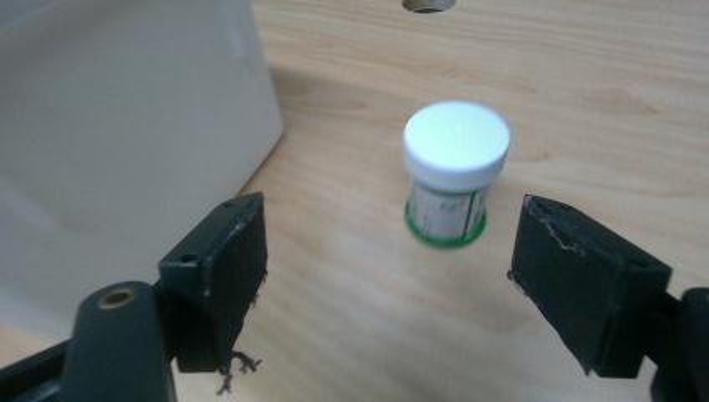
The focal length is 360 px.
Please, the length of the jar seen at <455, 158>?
About 6.4 cm, I think.
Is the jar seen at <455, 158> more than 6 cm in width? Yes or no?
No.
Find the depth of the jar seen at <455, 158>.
The camera is 13.4 cm from the jar seen at <455, 158>.
